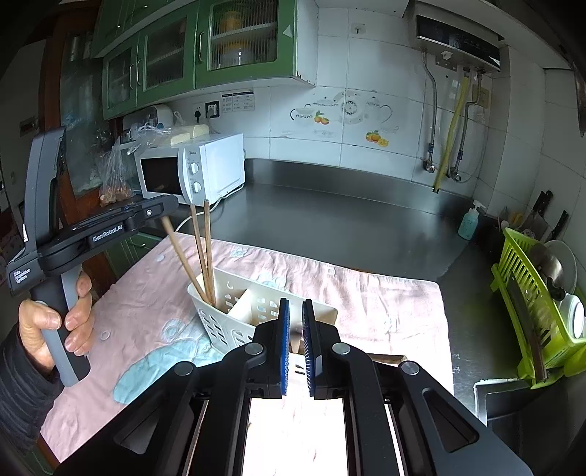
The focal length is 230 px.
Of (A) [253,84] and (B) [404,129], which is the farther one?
(B) [404,129]

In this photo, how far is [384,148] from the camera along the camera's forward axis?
2.712 ft

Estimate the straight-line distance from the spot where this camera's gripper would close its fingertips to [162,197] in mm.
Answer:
166

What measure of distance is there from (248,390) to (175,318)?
40.8 centimetres

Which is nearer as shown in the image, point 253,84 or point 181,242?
point 181,242

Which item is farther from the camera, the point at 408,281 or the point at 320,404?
the point at 408,281

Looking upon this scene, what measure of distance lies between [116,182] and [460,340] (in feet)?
4.915

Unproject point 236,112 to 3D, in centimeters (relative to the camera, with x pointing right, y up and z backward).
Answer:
(-26.6, 64.8, -90.6)

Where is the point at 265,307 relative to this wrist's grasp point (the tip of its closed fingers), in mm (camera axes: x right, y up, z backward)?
(-39, -45, -182)

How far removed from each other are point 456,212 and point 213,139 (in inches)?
42.97

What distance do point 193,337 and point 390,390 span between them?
0.388 metres

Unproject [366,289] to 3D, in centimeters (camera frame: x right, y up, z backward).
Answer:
(16.6, -8.9, -47.8)

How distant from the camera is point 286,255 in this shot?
57.5 cm

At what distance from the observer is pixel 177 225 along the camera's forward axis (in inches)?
28.56

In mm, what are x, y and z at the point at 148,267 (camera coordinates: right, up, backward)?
(-384, -49, -513)

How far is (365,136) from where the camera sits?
0.825m

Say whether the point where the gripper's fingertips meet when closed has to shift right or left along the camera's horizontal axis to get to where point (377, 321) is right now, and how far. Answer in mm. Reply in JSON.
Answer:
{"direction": "right", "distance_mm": 167}

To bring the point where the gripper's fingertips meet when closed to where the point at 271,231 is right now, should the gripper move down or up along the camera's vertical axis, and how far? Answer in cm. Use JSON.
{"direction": "up", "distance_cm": 9.2}

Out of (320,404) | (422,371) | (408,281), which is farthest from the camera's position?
(408,281)

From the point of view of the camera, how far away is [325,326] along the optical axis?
0.320ft

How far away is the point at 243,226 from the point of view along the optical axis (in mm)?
715

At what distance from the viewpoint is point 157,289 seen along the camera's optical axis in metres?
0.456

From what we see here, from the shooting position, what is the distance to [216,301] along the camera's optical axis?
0.339m

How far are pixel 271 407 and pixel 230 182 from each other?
2.794 feet

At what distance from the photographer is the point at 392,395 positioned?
0.062m

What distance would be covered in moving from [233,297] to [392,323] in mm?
307

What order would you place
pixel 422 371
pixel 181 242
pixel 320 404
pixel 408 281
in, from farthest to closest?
pixel 181 242, pixel 408 281, pixel 320 404, pixel 422 371
